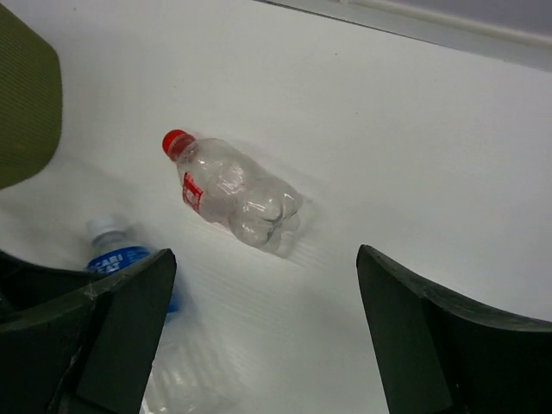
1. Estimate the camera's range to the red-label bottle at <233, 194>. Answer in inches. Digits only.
10.5
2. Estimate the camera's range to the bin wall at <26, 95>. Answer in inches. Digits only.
14.3
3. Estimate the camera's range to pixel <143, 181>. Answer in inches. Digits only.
14.2
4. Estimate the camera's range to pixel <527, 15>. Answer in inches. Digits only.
11.6
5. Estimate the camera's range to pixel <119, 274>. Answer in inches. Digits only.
4.3
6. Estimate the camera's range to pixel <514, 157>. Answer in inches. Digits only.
11.1
